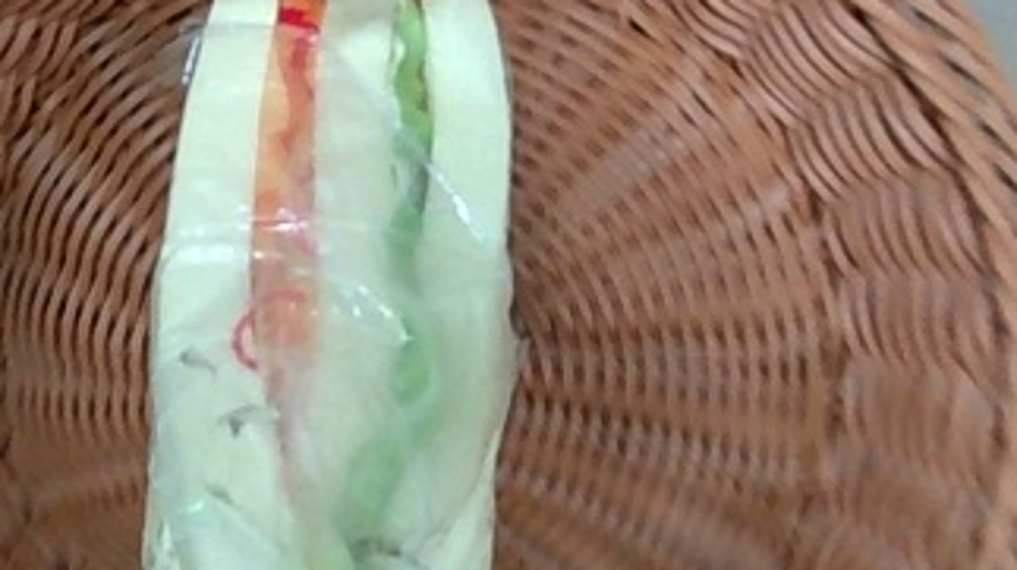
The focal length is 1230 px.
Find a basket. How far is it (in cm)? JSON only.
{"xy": [750, 51], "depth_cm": 27.1}
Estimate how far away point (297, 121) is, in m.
0.158
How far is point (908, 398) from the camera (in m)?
0.274
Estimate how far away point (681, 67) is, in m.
0.283
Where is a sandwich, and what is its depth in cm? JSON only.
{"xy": [325, 433], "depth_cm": 14.4}
